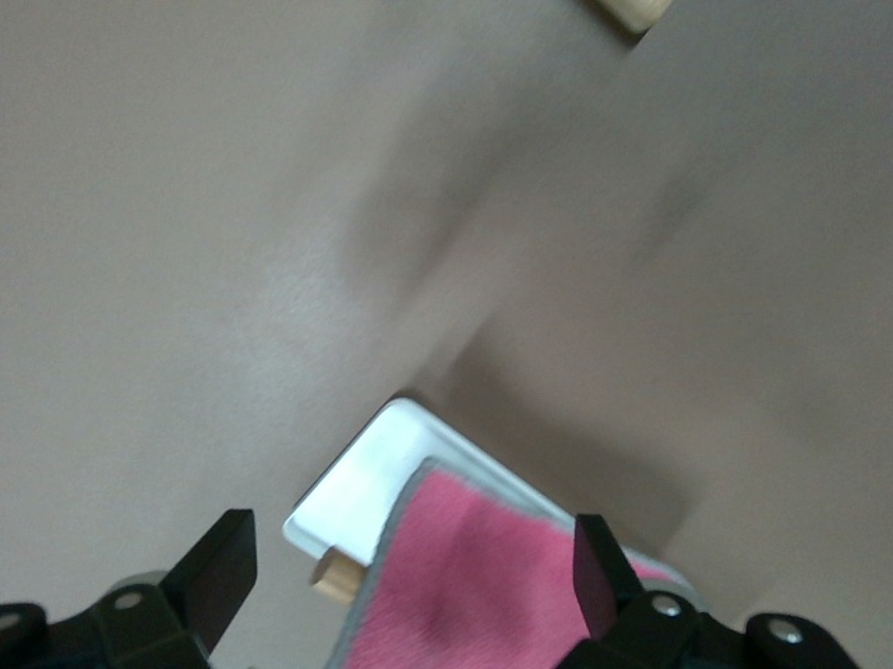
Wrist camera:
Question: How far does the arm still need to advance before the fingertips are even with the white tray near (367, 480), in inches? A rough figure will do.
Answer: Around 5 in to go.

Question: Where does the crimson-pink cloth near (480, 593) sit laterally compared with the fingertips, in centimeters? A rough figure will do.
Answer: 2 cm right or so.

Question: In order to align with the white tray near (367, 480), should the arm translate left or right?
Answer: Hmm, left.

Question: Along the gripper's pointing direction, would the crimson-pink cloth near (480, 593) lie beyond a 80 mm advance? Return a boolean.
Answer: False

